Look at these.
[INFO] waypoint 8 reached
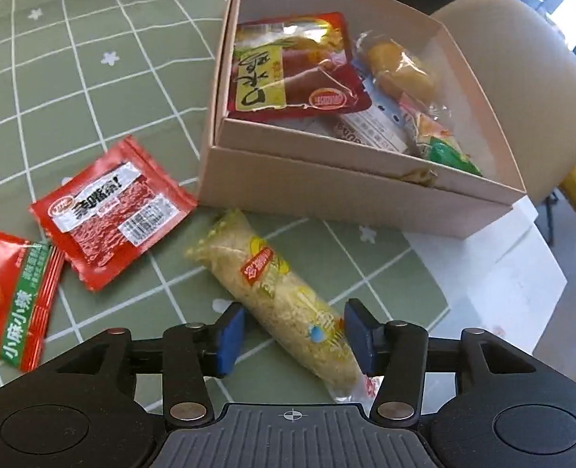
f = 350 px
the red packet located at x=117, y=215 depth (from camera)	7 in
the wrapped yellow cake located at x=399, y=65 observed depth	10 in
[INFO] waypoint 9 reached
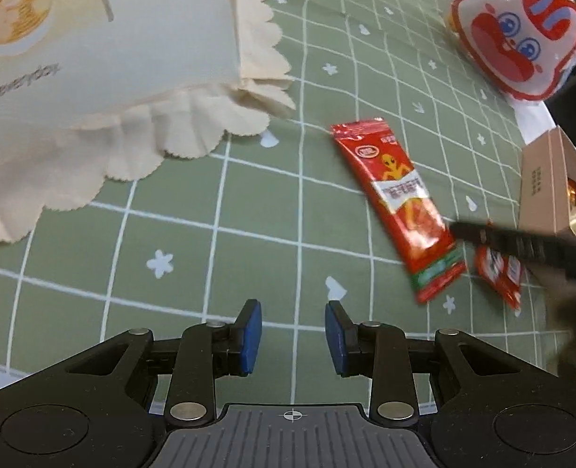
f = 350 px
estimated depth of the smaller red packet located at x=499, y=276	10 in
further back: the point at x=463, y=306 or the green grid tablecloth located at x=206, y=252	The point at x=463, y=306
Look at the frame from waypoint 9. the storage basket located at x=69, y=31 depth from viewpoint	5 in
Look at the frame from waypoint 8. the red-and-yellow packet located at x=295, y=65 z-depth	9 in
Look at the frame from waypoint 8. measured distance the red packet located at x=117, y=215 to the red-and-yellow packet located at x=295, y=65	6 in
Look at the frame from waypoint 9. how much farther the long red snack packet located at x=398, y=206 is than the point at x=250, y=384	3 in
